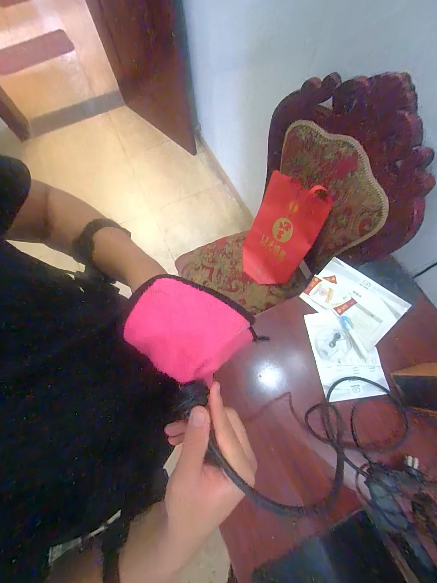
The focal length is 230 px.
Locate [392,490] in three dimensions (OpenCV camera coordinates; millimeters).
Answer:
(352, 403, 460)

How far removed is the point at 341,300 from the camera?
0.599m

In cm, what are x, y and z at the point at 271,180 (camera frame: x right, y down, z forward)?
(19.6, -41.1, 84.2)

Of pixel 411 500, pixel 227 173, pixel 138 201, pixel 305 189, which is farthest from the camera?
pixel 227 173

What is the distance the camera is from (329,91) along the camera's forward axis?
592 mm

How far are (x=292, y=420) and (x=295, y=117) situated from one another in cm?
85.3

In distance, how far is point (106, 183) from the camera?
169.1 centimetres

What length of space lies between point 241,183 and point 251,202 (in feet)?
0.563

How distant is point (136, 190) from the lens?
1.722 meters

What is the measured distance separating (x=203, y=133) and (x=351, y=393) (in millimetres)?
1986

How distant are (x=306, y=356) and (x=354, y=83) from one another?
67.5 centimetres

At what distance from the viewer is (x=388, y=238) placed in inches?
22.62

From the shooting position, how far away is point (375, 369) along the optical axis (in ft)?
1.776

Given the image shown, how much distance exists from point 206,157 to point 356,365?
1.998 m

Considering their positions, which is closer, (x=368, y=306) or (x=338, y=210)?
(x=368, y=306)

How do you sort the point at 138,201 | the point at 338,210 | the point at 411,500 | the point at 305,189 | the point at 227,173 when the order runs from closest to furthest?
the point at 411,500 → the point at 338,210 → the point at 305,189 → the point at 138,201 → the point at 227,173

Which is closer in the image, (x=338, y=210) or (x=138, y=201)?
(x=338, y=210)

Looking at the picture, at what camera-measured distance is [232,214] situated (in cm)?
194.0

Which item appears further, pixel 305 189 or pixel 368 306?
pixel 305 189

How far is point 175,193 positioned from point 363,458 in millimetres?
2039

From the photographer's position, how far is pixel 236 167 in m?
1.855

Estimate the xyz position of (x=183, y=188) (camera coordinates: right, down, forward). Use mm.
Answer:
(-300, -888, 1964)

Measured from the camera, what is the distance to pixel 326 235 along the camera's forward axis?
0.737 meters
